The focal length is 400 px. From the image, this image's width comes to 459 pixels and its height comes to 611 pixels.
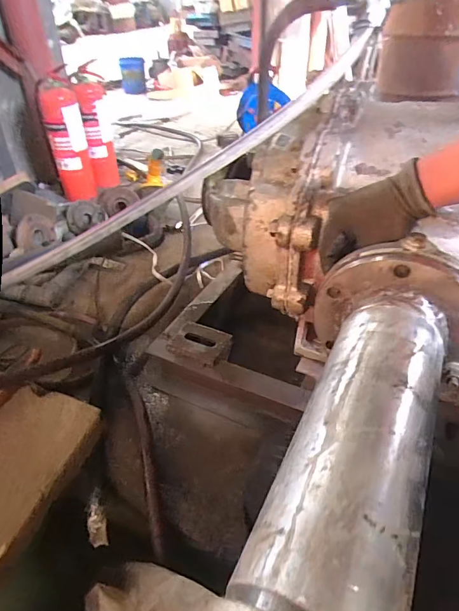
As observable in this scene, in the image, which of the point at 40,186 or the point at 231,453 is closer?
the point at 231,453

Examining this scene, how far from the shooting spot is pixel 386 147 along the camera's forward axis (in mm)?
585

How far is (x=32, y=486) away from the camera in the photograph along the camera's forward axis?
0.675 metres

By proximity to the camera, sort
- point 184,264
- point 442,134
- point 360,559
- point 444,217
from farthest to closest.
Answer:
point 184,264, point 442,134, point 444,217, point 360,559

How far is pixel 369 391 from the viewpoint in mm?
341

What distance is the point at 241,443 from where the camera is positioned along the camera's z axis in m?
0.819

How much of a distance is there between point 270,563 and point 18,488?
1.946ft

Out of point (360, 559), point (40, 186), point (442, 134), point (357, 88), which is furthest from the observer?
point (40, 186)

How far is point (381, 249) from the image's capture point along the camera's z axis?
0.462 metres

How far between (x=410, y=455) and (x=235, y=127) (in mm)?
2411

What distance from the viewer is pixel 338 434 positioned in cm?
31.2

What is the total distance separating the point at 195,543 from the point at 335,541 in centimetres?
51.0

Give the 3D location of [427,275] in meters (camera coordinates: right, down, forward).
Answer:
(0.213, -0.032, 0.427)

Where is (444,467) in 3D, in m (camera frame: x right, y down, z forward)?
(0.366, 0.276, 0.675)

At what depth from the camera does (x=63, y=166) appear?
59.64 inches

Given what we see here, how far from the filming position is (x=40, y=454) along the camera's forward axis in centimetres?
71.7

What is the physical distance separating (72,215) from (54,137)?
0.949ft

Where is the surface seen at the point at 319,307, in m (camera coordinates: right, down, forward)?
(0.116, 0.002, 0.512)

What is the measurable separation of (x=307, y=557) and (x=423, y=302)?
0.304m

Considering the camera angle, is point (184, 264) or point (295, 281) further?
point (184, 264)

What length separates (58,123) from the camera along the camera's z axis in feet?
4.638

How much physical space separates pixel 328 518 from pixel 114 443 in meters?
0.662

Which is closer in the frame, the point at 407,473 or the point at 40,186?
the point at 407,473
